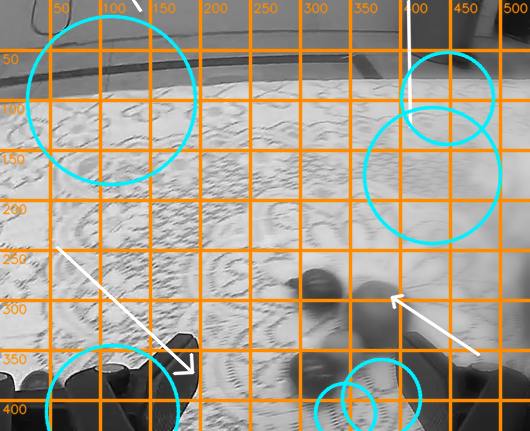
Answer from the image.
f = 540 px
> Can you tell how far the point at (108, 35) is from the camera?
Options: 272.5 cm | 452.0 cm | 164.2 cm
164.2 cm
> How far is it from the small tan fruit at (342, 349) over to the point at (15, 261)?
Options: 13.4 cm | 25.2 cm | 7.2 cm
25.2 cm
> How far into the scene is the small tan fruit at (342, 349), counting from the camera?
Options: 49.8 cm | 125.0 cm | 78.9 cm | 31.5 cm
31.5 cm
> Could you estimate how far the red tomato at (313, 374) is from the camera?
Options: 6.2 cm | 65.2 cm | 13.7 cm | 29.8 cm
29.8 cm
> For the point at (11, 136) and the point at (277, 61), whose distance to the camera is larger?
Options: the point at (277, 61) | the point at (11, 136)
the point at (277, 61)
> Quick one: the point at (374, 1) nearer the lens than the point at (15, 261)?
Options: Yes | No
No
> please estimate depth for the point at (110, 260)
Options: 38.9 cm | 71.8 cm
38.9 cm
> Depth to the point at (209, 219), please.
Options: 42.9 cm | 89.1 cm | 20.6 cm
42.9 cm
